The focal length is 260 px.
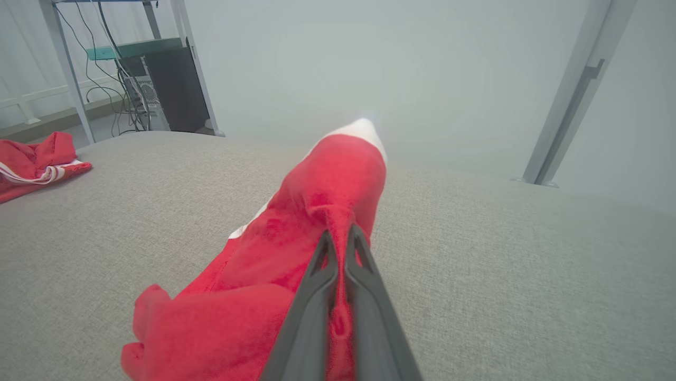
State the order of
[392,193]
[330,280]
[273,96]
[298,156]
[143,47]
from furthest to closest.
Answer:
[143,47] > [273,96] > [298,156] > [392,193] > [330,280]

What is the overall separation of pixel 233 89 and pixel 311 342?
923mm

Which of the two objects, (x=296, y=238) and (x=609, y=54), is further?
(x=609, y=54)

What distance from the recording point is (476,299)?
0.198 metres

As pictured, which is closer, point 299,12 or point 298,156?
point 298,156

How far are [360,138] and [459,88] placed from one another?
58.9 cm

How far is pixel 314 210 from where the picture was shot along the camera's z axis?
0.309 feet

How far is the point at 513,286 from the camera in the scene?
0.208 metres

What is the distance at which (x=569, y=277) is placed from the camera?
0.710 ft

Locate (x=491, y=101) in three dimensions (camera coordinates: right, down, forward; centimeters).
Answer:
(34.0, -24.4, 56.5)

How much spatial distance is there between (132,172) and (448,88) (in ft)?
2.073

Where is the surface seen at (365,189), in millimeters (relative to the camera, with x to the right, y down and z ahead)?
(11, -9, 100)

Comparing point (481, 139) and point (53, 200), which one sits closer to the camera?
point (53, 200)

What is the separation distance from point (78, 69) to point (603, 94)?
3077mm

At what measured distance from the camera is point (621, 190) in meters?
0.556

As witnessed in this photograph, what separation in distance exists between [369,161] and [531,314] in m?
0.181

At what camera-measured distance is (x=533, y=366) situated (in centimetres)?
16.0

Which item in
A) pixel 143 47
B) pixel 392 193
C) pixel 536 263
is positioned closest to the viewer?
pixel 536 263

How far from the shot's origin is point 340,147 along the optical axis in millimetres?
106

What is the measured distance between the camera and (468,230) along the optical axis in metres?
0.263

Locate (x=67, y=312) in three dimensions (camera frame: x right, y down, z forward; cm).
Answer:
(-21.8, 8.1, 20.1)

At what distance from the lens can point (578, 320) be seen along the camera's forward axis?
7.23 inches

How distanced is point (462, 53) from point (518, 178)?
321 mm
